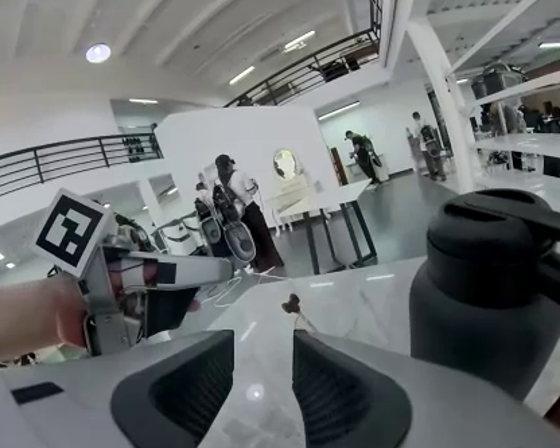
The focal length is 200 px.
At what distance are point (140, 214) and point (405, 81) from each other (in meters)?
10.065

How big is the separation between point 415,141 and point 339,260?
463.8 cm

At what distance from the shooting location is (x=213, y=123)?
12.535 ft

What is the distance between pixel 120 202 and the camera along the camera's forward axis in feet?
16.342

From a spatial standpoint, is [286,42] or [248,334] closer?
[248,334]

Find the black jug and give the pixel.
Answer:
[498,288]

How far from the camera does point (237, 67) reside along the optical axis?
6.687m

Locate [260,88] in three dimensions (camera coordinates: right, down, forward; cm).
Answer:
(-57.0, -439.6, 589.5)

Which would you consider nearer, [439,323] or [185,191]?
[439,323]

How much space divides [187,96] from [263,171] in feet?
16.214

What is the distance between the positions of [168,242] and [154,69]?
18.546 ft

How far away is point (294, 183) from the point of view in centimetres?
362.2

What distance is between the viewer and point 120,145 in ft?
13.021

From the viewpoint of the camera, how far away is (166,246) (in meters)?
3.794

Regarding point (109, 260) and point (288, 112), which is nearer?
point (109, 260)

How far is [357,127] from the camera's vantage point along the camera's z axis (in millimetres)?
5146

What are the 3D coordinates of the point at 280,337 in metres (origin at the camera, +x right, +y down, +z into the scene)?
(0.004, 0.224, 0.372)

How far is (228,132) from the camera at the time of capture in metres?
3.796
